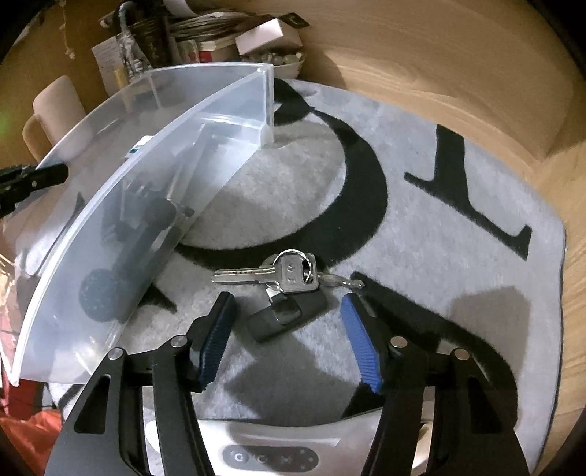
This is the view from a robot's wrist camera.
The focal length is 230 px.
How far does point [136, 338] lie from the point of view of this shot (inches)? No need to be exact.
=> 4 inches
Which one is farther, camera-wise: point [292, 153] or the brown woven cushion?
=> There isn't a brown woven cushion in this view.
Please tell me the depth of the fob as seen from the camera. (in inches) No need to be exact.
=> 5 inches
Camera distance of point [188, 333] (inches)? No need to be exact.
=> 3 inches
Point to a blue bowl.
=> I can't answer that: there isn't a blue bowl in the photo.
